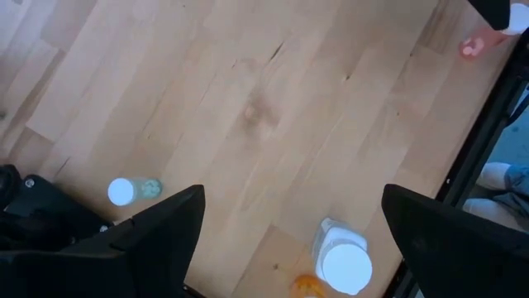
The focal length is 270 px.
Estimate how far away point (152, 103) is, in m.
0.33
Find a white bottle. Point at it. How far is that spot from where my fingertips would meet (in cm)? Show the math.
Where the fingertips would meet: at (291, 198), depth ≈ 11.0 cm
White bottle: at (129, 189), depth ≈ 25.6 cm
Forward = object depth - fingertip depth = 25.6 - 11.0 = 14.6 cm
Right of the fingertips ≈ -14.2 cm
Down from the fingertips ≈ 1.8 cm
Distance = √(forward² + right² + down²) = √(14.6² + (-14.2)² + 1.8²) = 20.4 cm
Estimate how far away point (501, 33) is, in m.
0.26
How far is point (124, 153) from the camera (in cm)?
32.5
